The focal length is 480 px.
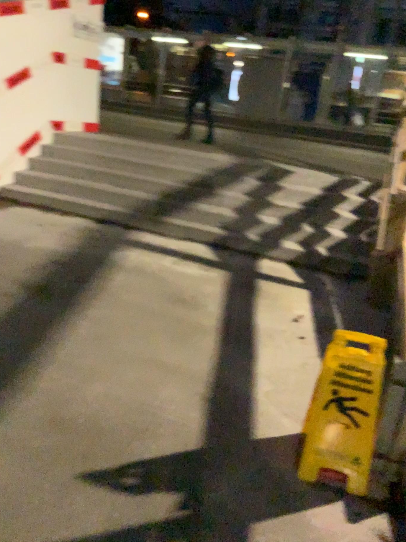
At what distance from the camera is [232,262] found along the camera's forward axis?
4920 mm

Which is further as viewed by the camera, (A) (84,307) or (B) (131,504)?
(A) (84,307)

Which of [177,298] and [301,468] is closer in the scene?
[301,468]

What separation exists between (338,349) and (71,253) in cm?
309

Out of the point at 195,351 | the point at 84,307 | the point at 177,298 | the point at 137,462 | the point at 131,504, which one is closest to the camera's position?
the point at 131,504

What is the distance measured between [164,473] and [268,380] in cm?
101

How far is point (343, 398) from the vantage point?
6.60ft

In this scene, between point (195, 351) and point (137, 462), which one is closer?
point (137, 462)

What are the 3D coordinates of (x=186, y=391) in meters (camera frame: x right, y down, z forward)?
(-0.09, 0.64, 2.53)

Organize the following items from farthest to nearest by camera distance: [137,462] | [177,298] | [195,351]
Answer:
[177,298], [195,351], [137,462]

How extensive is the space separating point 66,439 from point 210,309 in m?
1.80

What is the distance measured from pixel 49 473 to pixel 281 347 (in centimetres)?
177

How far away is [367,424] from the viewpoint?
78.6 inches

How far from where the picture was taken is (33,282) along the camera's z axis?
3680mm

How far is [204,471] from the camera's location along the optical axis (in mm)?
1971

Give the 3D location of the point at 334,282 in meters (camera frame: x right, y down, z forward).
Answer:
(1.27, 0.11, 4.62)

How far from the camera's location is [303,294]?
167 inches

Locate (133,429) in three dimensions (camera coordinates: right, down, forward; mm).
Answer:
(-317, 718, 2166)

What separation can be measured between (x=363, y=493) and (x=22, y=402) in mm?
1567

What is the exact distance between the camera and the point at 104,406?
7.54ft

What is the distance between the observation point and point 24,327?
2956 mm

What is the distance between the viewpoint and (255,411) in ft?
8.03

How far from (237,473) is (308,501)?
0.98 feet
